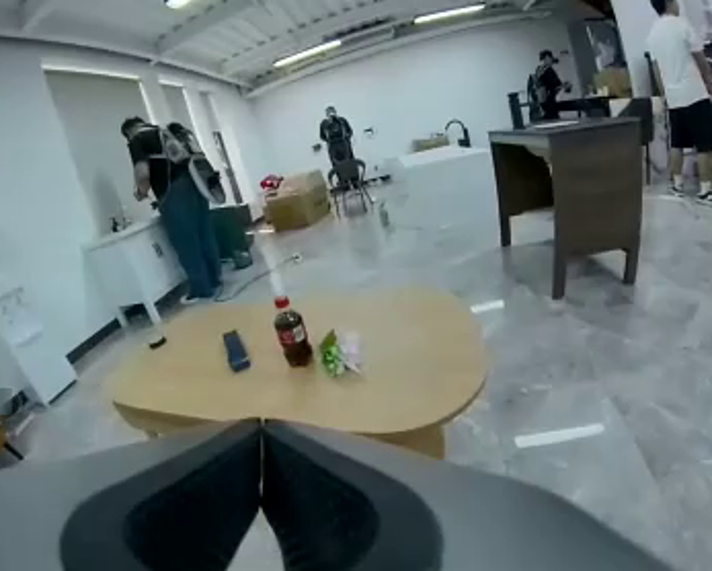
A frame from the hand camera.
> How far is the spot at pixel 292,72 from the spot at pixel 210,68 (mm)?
Approximately 1463 mm.
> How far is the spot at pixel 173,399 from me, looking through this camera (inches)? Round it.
Approximately 24 in.
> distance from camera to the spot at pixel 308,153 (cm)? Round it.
Approximately 542 cm.
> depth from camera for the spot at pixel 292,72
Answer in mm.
Approximately 4788 mm.
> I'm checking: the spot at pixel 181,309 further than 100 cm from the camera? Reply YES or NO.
YES.
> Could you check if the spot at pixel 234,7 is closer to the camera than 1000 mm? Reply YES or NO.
NO.
